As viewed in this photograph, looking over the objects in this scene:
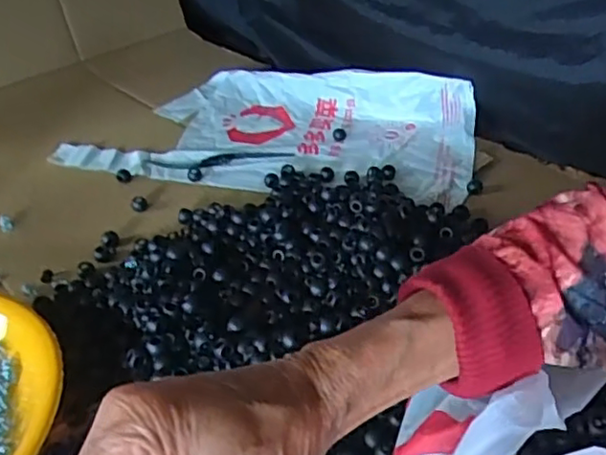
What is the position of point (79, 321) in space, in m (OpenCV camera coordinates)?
(-0.175, 0.074, 0.490)

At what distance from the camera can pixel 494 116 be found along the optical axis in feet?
2.279

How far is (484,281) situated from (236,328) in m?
0.233

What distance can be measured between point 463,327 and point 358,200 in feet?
1.047

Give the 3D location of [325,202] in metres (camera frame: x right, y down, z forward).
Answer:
(0.022, -0.024, 0.594)

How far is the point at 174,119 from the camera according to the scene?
79.3 cm

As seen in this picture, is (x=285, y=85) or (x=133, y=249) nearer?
(x=133, y=249)

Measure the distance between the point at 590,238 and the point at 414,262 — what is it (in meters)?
0.222

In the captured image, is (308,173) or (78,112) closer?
(308,173)

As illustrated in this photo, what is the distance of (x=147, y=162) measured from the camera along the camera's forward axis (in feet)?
2.289

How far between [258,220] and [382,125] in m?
0.259

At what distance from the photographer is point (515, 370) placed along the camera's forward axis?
0.282 metres

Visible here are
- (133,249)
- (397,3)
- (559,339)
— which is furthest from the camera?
(397,3)

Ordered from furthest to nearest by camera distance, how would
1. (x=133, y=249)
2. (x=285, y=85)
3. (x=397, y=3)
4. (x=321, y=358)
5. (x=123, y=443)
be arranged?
1. (x=285, y=85)
2. (x=397, y=3)
3. (x=133, y=249)
4. (x=321, y=358)
5. (x=123, y=443)

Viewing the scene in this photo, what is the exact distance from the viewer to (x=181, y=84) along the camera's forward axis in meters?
0.950

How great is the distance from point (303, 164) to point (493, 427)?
0.453 metres

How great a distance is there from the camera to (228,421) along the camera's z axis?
0.208 metres

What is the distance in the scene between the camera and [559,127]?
0.644 metres

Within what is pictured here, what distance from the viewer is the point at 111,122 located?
822 millimetres

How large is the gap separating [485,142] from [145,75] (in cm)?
51.7

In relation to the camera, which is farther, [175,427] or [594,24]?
[594,24]

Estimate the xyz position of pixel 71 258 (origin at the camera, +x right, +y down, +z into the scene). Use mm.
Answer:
(-217, 29, 582)

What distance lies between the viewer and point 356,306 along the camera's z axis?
0.488m
